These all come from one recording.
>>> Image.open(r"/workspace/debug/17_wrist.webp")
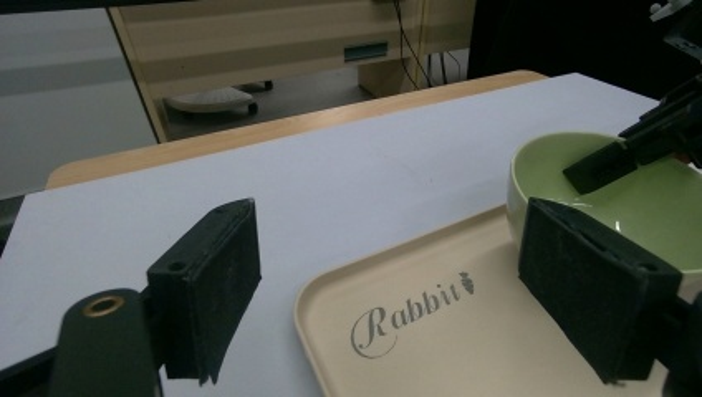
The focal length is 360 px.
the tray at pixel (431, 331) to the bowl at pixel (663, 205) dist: 18.1 cm
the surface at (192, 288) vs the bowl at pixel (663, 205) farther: the bowl at pixel (663, 205)
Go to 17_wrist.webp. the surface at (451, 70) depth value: 198.2 cm
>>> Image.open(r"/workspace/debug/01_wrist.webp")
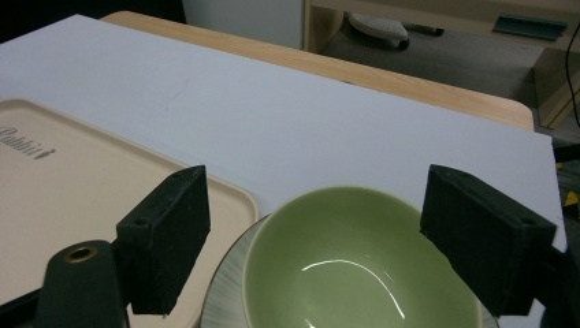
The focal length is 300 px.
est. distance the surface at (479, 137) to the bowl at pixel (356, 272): 23.1 cm
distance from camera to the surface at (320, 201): 19.5 cm
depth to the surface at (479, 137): 33.1 cm
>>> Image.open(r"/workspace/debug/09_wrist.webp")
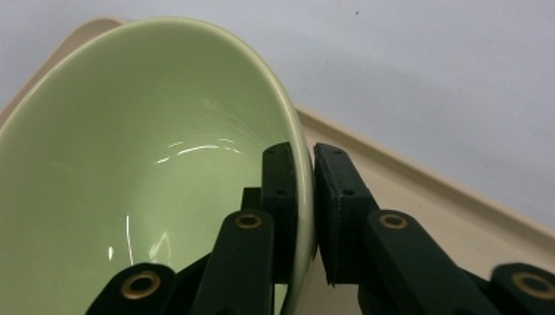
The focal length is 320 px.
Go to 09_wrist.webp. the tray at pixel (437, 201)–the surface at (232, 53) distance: 10.7 cm
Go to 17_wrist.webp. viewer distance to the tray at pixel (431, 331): 23.0 cm
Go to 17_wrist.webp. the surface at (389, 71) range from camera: 182.8 cm
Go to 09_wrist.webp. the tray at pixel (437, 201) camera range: 13.8 cm
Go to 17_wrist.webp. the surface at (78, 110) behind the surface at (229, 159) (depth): 72.9 cm
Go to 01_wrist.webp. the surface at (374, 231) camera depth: 20.3 cm
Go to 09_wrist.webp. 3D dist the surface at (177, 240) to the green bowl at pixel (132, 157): 3.9 cm
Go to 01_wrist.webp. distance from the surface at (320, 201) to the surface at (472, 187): 12.1 cm
